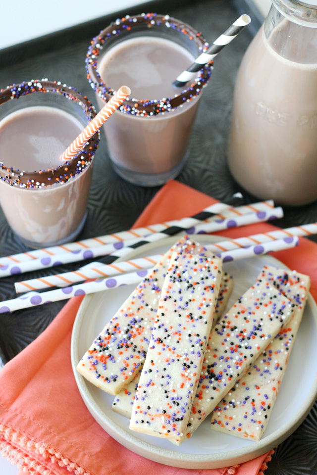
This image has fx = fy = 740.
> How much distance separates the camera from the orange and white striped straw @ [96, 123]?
0.373 m
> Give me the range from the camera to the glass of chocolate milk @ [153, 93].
0.438 m
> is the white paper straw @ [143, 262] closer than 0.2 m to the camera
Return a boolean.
False
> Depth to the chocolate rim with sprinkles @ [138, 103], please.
0.409 m
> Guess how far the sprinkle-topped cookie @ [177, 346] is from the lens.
0.387 m
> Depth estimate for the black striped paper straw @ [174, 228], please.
0.450 m
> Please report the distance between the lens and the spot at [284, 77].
0.403 m
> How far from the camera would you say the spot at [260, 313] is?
0.406 m
